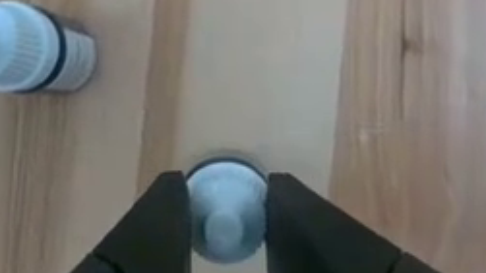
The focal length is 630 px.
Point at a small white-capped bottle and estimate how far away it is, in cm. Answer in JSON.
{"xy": [18, 49], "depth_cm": 11.7}
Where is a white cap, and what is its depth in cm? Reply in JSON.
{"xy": [225, 181], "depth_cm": 10.7}
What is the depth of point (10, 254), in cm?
15.7
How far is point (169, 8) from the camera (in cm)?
15.0
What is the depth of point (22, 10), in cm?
12.2
